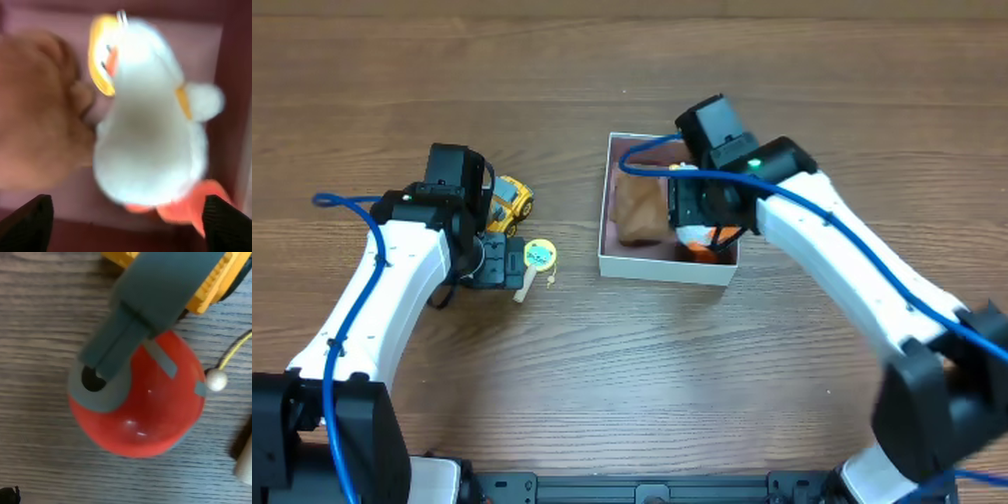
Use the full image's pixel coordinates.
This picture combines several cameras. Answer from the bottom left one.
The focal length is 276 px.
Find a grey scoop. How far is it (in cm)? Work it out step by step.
Position in the image: (157, 294)
Endpoints: (116, 281), (173, 322)
Size in pixels = √((173 - 116)² + (322 - 281)²) = 70 px
Actual size ≈ 1.4 cm
Depth = focal length · actual size / size in pixels = 276 · 1.4 / 70 = 5.5 cm
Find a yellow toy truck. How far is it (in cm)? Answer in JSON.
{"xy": [211, 286], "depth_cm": 9.1}
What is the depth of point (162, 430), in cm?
10.1
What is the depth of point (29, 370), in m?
0.154
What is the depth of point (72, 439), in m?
0.166
